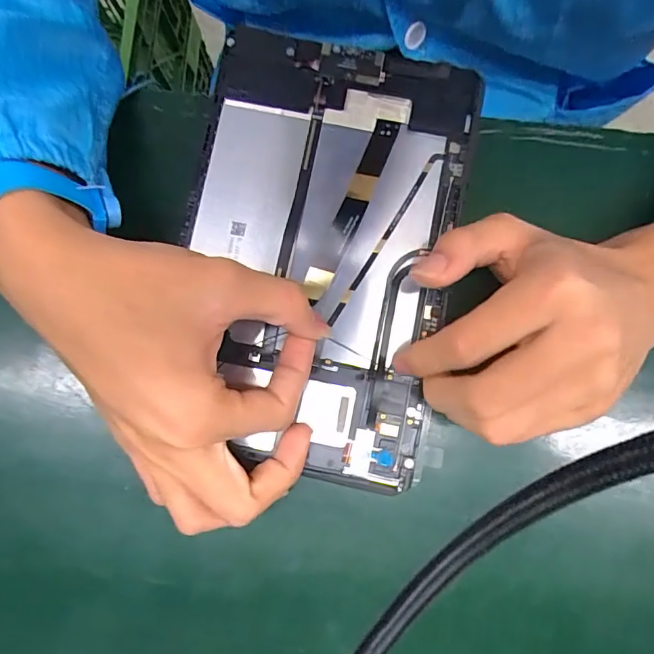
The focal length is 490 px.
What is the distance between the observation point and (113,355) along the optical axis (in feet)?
0.658

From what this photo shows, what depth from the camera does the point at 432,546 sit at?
0.918ft

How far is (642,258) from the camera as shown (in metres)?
0.251

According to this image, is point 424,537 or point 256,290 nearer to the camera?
point 256,290

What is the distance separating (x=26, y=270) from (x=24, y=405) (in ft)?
0.420

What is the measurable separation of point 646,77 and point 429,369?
0.439m

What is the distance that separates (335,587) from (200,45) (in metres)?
0.846

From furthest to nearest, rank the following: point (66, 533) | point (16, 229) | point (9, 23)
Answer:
point (66, 533)
point (9, 23)
point (16, 229)

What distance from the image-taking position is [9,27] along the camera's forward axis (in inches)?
9.35

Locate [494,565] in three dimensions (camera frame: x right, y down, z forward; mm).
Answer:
(94, 134, 275)

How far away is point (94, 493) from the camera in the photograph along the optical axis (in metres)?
0.287

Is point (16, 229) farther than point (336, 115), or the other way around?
point (336, 115)

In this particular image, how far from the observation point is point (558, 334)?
0.662 ft

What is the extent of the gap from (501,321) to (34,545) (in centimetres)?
28.4

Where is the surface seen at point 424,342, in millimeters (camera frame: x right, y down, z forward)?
(47, 8, 237)

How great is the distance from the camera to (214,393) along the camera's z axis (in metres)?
0.207

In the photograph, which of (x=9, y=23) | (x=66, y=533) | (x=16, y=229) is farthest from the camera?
(x=66, y=533)

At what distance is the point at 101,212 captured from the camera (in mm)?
242

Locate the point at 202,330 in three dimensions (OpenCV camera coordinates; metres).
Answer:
(-0.054, 0.001, 0.210)

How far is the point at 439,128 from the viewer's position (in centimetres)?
28.3

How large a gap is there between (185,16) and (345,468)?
0.783 meters

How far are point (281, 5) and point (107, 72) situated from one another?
0.503ft

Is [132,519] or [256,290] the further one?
[132,519]
